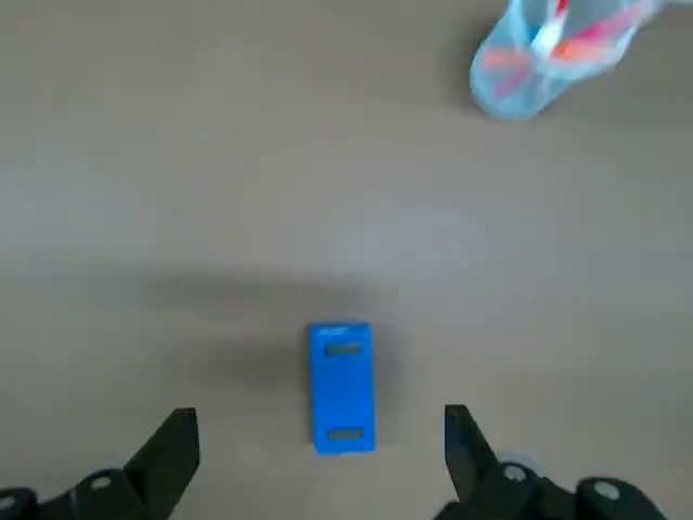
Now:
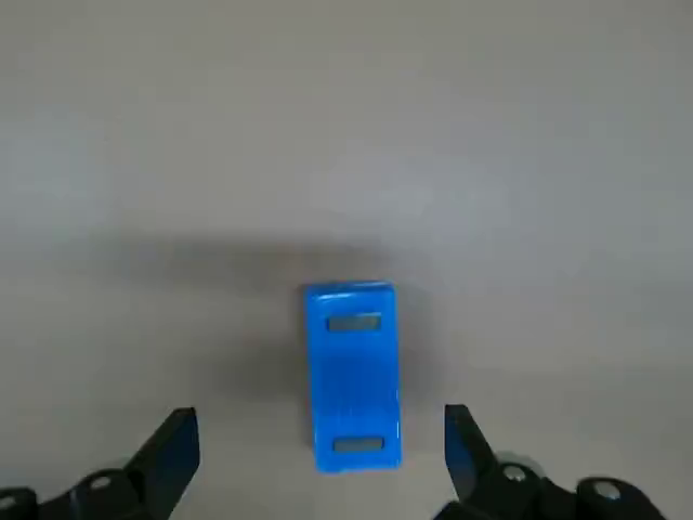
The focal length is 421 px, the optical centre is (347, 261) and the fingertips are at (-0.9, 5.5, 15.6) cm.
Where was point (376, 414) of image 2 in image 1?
[357, 412]
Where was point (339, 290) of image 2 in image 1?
[333, 327]
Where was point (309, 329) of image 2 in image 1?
[312, 354]
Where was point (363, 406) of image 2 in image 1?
[349, 406]
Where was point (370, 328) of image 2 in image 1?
[353, 354]
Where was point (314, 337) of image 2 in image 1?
[315, 359]
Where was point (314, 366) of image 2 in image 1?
[315, 379]
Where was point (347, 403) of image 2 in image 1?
[338, 404]
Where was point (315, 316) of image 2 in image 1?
[316, 346]
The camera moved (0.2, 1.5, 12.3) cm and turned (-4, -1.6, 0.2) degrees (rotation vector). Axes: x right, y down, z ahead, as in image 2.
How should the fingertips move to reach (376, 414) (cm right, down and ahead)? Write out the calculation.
Match in image 1: (357, 412)
Lens distortion: small
Corrected for the turn = (357, 412) rotated by (4, 1.6, -0.2) degrees = (369, 380)
Disparity in y = 380 − 414 = -34 px
Pixels from centre = 380 − 261 = 119 px
Depth = (focal length × move down − pixels from centre × move ahead) / disparity = (421 × 1.5 − 119 × 12.3) / (-34) = (631.5 − 1463.7) / (-34) = -832.2 / (-34) = 24.5 cm
Right of the camera = (x − centre x) × depth / focal length = (376 − 347) × 24.5 / 421 = 1.7 cm
Down from the camera = (y − centre y) × depth / focal length = (414 − 261) × 24.5 / 421 = 8.9 cm
Offset = (right, down, depth) − fingertips = (1.7, 8.9, 24.5) − (-0.9, 5.5, 15.6) = (2.6, 3.4, 8.9) cm
Would the fingertips close on that exact spot? no
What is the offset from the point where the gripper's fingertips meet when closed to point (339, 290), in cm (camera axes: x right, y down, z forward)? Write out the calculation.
Match in image 1: (333, 327)
Lens distortion: small
Corrected for the turn = (333, 327) rotated by (4, 1.6, -0.2) degrees = (345, 297)
Disparity in y = 297 − 290 = 7 px, too small to triangulate
Depth ≈ 24.7 cm
Right of the camera = (x − centre x) × depth / focal length = (339 − 347) × 24.7 / 421 = -0.5 cm
Down from the camera = (y − centre y) × depth / focal length = (290 − 261) × 24.7 / 421 = 1.7 cm
Offset = (right, down, depth) − fingertips = (-0.5, 1.7, 24.7) − (-0.9, 5.5, 15.6) = (0.4, -3.8, 9.1) cm
Would the fingertips close on that exact spot? no
